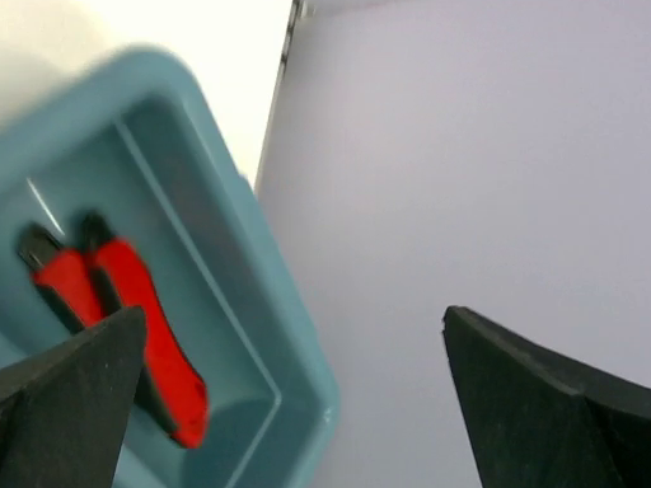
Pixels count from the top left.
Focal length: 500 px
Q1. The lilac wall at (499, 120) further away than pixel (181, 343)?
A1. Yes

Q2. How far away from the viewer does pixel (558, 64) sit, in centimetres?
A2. 36.6 centimetres

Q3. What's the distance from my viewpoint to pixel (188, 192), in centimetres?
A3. 26.2 centimetres

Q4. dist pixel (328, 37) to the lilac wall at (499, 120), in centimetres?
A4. 18.8 centimetres

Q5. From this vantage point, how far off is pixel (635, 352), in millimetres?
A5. 315 millimetres

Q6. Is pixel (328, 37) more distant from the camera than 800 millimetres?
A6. No

